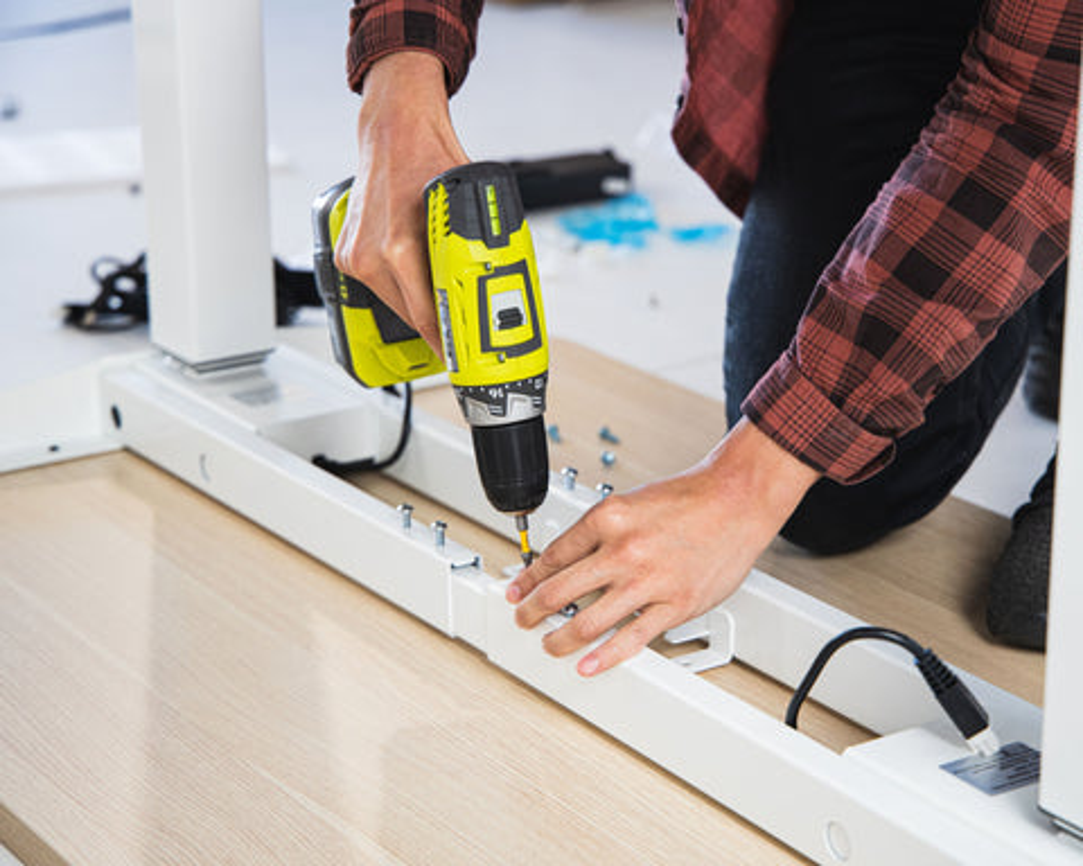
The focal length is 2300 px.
> How wide is the drill chuck at (513, 463) where the fingers would close on it?
A: 18 centimeters
B: 6 centimeters
C: 4 centimeters
D: 11 centimeters
C
> What's the distance from my viewpoint to the cordless drill at (468, 325)?
A: 121 centimeters
B: 82 centimeters
A
